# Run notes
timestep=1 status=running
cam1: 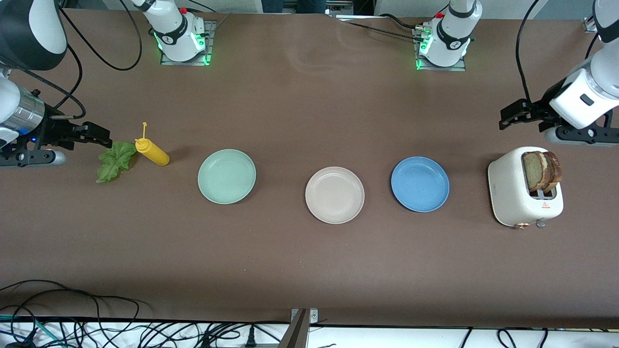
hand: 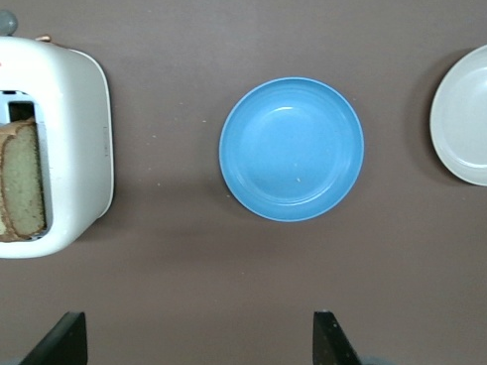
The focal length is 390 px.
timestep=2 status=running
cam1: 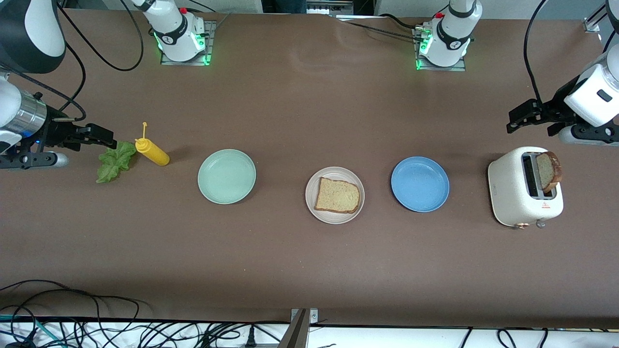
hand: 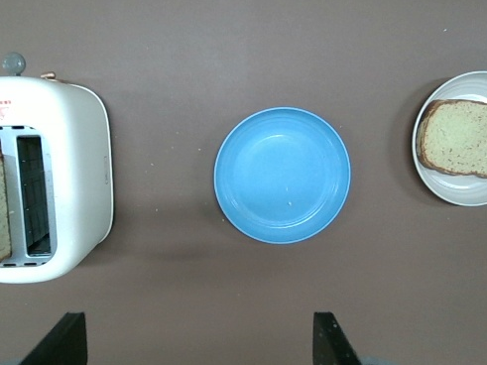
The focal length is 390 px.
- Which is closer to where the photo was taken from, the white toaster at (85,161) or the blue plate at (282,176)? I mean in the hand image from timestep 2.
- the white toaster
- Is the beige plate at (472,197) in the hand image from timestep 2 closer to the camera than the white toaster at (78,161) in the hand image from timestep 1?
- no
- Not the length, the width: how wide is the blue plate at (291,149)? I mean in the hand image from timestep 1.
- around 20.0 centimeters
